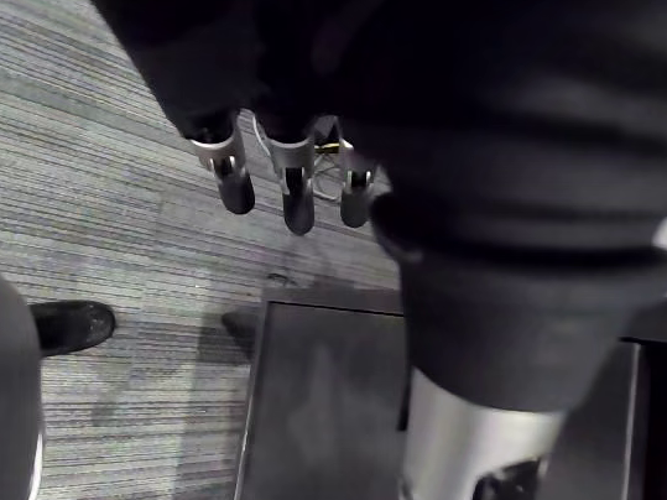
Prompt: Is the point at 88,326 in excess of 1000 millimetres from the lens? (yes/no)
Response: no

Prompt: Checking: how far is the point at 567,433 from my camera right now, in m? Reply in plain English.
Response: The distance between the lens and the point at 567,433 is 0.142 metres.

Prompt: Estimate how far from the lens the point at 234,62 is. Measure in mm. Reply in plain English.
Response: In camera coordinates, the point at 234,62 has a depth of 90 millimetres.

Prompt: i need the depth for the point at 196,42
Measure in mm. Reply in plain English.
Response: Seen from the camera, the point at 196,42 lies at a depth of 84 millimetres.

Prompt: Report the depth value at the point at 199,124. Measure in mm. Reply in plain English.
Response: In this image, the depth of the point at 199,124 is roughly 123 millimetres.

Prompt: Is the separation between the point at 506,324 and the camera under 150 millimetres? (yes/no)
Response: yes

